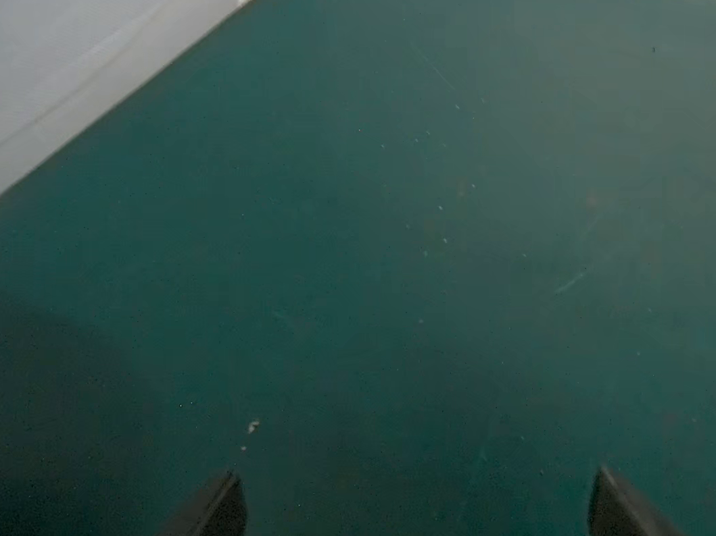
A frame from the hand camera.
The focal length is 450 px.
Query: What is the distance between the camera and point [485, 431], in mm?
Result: 149 mm
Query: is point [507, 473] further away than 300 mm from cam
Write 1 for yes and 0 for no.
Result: 0
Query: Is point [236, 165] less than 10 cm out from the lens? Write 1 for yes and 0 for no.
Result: 0
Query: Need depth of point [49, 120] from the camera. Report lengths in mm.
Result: 279 mm
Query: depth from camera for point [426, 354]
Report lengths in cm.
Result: 16.6 cm
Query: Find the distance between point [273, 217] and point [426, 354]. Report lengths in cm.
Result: 9.2 cm
